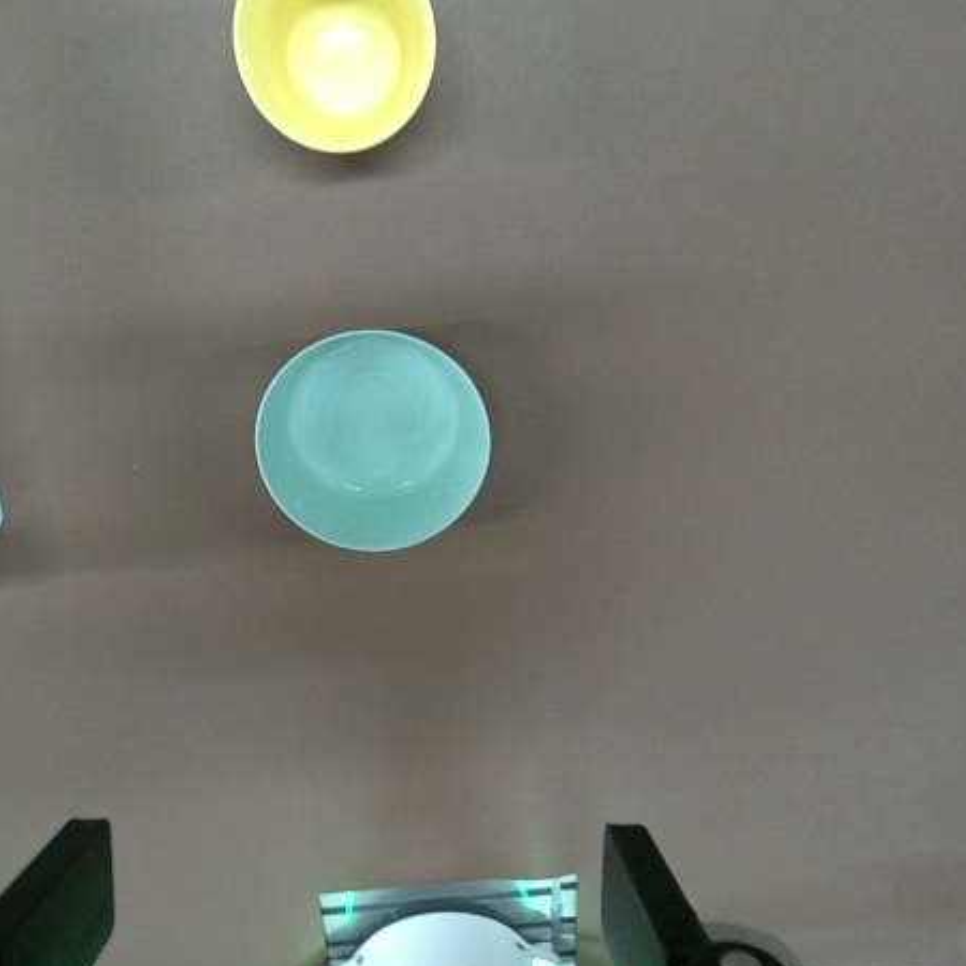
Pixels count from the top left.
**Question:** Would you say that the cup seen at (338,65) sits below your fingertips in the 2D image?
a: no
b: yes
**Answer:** a: no

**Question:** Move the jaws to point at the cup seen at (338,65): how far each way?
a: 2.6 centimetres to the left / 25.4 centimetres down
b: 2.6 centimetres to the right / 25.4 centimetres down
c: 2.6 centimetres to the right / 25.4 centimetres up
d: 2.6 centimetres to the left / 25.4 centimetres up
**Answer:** d: 2.6 centimetres to the left / 25.4 centimetres up

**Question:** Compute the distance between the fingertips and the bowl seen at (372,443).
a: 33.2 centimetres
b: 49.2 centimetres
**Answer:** a: 33.2 centimetres

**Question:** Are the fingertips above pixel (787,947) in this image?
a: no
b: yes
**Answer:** b: yes

